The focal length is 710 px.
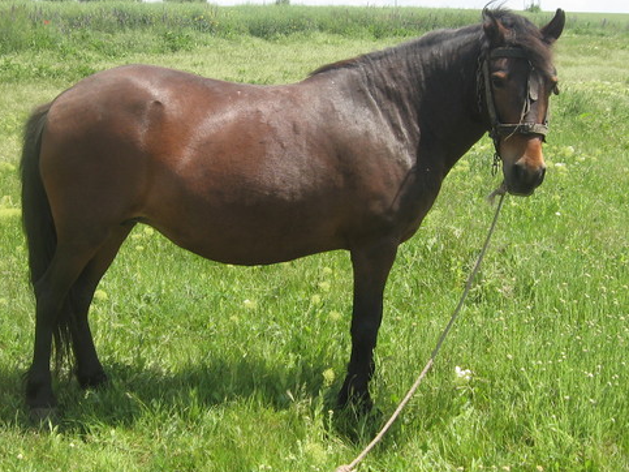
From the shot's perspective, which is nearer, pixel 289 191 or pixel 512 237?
pixel 289 191

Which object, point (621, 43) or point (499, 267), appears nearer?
point (499, 267)

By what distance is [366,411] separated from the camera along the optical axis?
414 centimetres

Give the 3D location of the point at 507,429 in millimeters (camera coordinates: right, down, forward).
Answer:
(1026, 1030, 3870)

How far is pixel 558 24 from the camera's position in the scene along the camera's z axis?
375 cm

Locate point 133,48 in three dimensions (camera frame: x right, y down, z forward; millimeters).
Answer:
(-5822, -6010, 22440)

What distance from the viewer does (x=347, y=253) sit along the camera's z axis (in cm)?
643

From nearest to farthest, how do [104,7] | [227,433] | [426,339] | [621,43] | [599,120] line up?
1. [227,433]
2. [426,339]
3. [599,120]
4. [104,7]
5. [621,43]

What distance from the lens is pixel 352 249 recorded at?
410cm

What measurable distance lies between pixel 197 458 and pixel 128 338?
60.8 inches

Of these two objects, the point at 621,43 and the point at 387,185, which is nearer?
the point at 387,185

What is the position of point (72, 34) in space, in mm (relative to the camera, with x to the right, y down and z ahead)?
(-7778, -6461, 22310)

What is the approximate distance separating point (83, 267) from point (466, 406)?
2.34 meters

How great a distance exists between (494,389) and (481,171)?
193 inches

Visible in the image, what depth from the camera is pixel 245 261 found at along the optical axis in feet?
13.4

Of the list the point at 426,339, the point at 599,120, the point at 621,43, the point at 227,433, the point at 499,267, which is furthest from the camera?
the point at 621,43

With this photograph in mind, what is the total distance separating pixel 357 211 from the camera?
3.93 metres

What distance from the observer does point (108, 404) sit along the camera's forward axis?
410 cm

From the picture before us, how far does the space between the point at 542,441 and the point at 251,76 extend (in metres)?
14.4

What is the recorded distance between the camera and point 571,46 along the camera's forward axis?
3205cm

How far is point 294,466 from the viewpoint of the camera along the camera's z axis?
343 cm

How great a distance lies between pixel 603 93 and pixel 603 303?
11616mm

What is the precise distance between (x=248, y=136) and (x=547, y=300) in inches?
105
